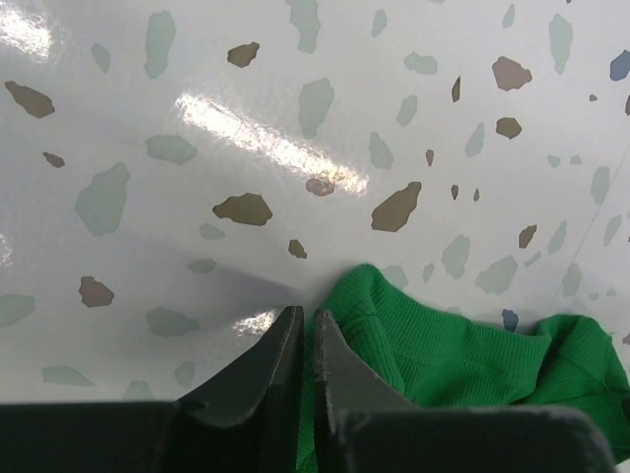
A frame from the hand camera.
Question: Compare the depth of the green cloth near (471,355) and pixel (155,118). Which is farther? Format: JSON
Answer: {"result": "green cloth near (471,355)"}

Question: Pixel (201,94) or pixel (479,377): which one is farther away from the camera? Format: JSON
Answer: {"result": "pixel (479,377)"}

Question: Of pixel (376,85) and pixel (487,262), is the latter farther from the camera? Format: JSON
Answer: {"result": true}

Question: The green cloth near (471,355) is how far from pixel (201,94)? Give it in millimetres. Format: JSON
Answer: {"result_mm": 157}

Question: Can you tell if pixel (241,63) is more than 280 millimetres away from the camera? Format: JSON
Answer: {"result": false}

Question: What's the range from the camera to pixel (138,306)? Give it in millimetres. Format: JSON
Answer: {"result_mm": 140}

